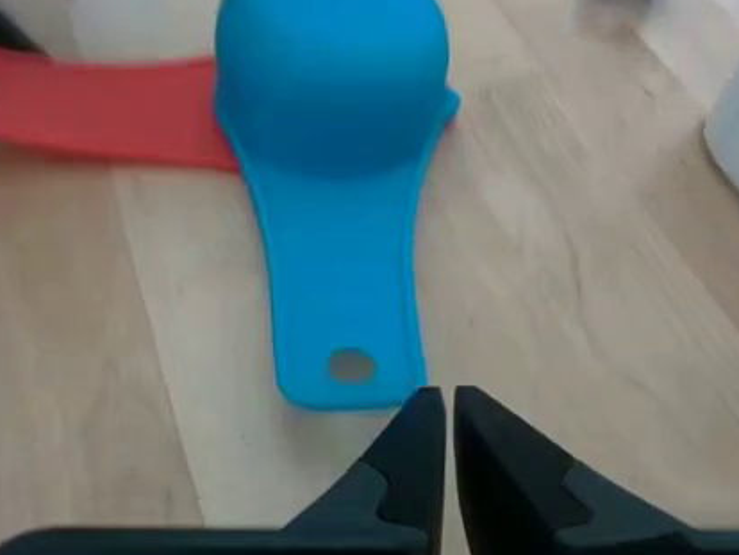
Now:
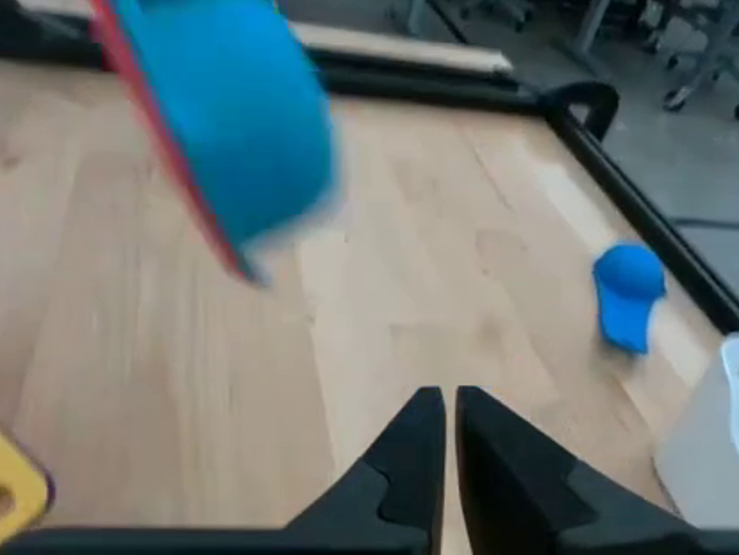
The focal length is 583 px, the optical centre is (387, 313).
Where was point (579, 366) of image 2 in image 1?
[566, 15]
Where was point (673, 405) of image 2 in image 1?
[725, 55]
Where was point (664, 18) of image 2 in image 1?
out of view
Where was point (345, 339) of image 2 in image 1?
[141, 22]
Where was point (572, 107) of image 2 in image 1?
out of view
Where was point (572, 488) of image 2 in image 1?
on the gripper
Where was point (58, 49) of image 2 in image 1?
out of view
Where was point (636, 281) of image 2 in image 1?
out of view
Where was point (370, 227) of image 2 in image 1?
out of view
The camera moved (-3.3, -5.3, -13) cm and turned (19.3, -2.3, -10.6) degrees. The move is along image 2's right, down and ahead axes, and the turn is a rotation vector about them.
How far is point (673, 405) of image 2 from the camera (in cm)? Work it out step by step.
Same point in image 1: (725, 55)
Lens distortion: small
With the camera's turn undone = (725, 55) rotated by (-19.3, 2.3, 10.6) degrees = (755, 326)
Parallax in x = 755 − 673 = 82 px
Pixels from centre = 755 − 387 = 368 px
Depth = (focal length × move right − pixels from centre × move ahead) ÷ parallax = (583 × (-3.3) − 368 × (-13)) ÷ 82 = (-1923.9 − (-4784)) ÷ 82 = 2860.1 ÷ 82 = 34.9 cm
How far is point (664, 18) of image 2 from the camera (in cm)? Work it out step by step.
Same point in image 1: out of view, so can't triangulate
Depth by eye ≈ 372.2 cm
